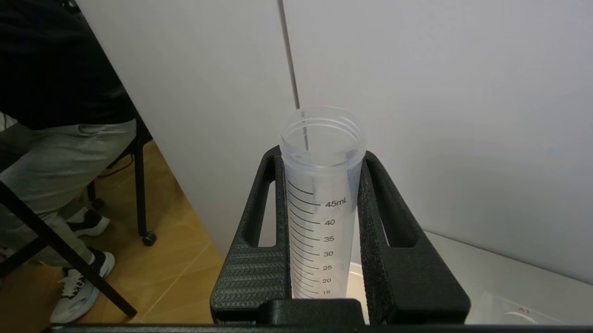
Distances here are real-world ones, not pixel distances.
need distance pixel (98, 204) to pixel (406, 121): Around 192.7 cm
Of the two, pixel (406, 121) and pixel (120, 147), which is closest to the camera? Pixel (406, 121)
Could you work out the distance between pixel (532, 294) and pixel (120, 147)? Around 134.2 cm
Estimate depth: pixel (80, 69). Around 101.0 cm
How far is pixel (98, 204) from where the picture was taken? Around 173.7 cm
